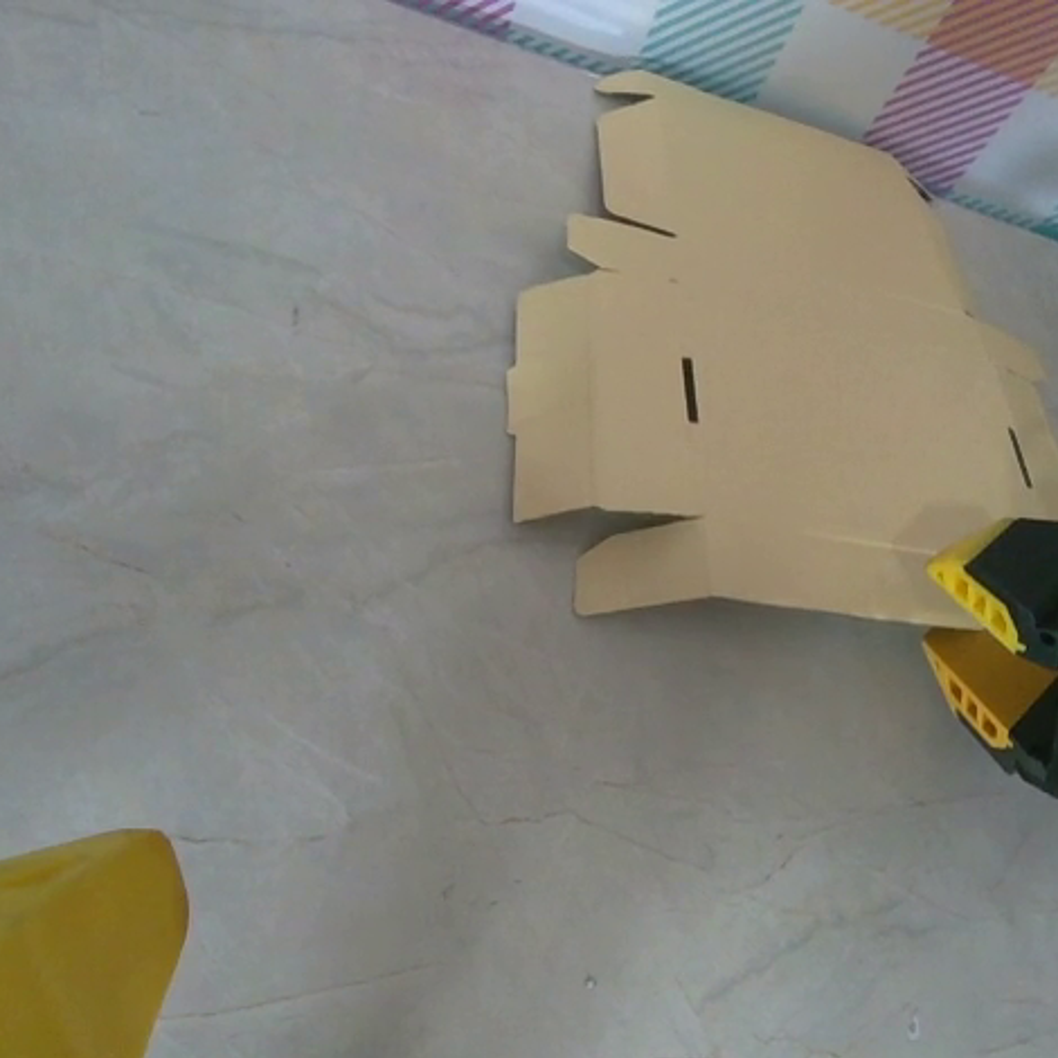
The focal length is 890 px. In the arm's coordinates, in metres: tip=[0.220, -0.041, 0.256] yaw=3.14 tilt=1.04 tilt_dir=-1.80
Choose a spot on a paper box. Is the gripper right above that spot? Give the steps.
Paper box: at (768, 372)
Where the gripper would land: (358, 1007)
Offset right in the image ≈ 0.158 m
Offset up in the image ≈ 0.285 m
Image right, in the arm's axes = (cos(yaw), sin(yaw)) = (cos(3.14), sin(3.14)) = (-1.000, 0.002)
Image up, in the arm's axes = (-sin(yaw), cos(yaw)) = (-0.002, -1.000)
Move = offset right × image right + offset up × image up = 0.158 × (-1.000, 0.002) + 0.285 × (-0.002, -1.000) = (-0.159, -0.285) m
Goal = tip + move = (0.220, -0.041) + (-0.159, -0.285) = (0.061, -0.326) m
Distance to move = √((-0.159)² + (-0.285)²) = 0.326 m
Lined up (within 0.02 m)? 0.326 ≥ 0.02, so no
